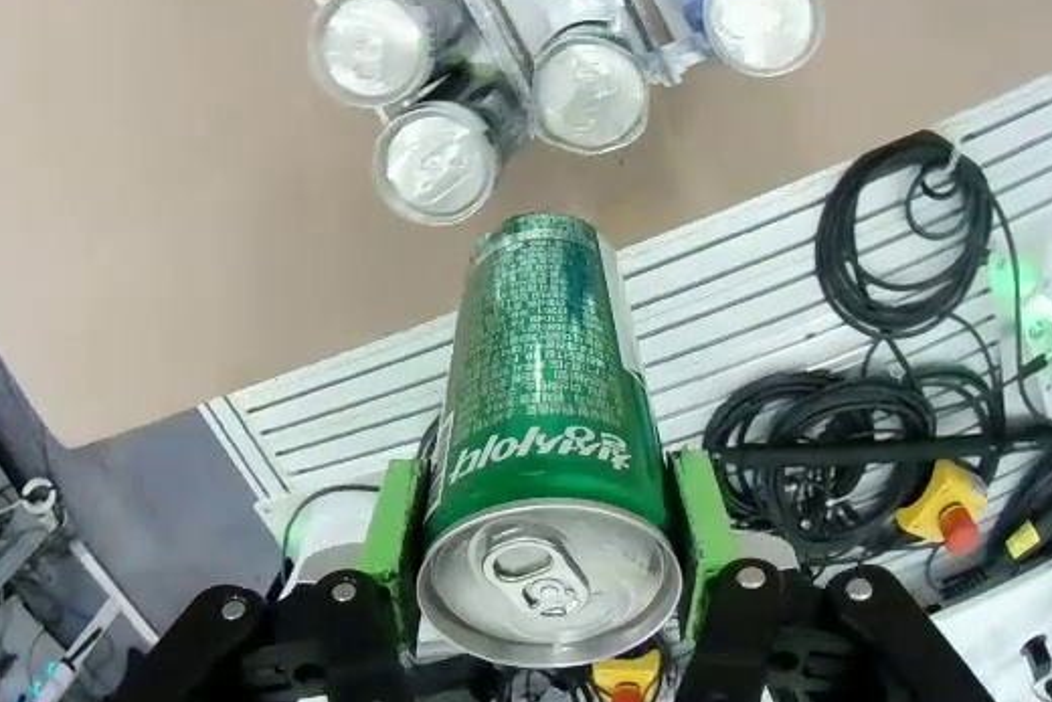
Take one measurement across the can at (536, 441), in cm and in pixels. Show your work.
Physical span ≈ 4.4 cm
Edge pixels: (435, 441), (658, 441)
Span in the image = 658 - 435 = 223 px
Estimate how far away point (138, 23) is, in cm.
48.0
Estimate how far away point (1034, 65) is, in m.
0.351
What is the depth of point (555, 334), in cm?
15.6
